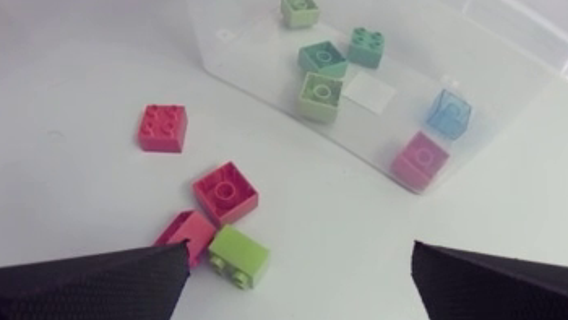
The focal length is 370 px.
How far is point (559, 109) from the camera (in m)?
0.364
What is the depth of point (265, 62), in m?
0.261
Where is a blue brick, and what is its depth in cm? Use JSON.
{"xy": [451, 109], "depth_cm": 19.1}
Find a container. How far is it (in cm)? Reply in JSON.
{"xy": [393, 13], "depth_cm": 16.2}
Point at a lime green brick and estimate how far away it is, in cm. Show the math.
Position in the image: (239, 257)
Edges: (213, 242), (262, 274)
Size in the image = √((262 − 213)² + (274 − 242)²) = 59 px
Actual size ≈ 3.4 cm
Distance from the camera = focal length × actual size / size in the image = 370 × 3.4 / 59 = 21.3 cm
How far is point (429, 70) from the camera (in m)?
0.179
